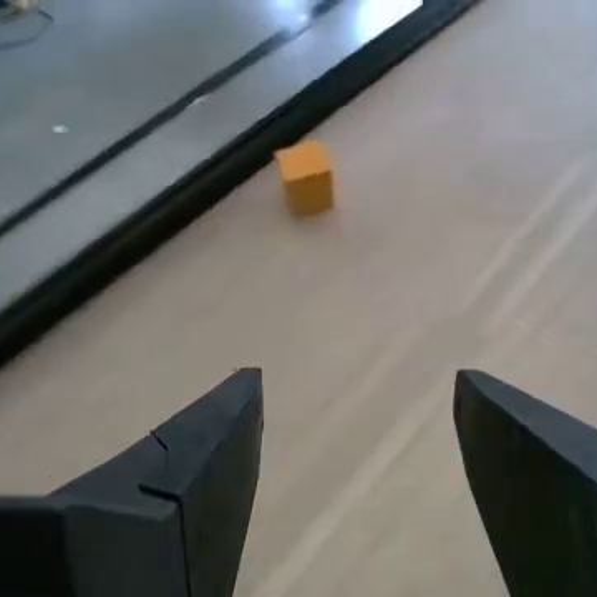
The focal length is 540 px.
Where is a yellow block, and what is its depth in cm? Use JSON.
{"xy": [302, 160], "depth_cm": 32.7}
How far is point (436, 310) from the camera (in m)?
0.294
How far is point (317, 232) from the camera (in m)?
0.337
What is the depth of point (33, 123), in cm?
188.7
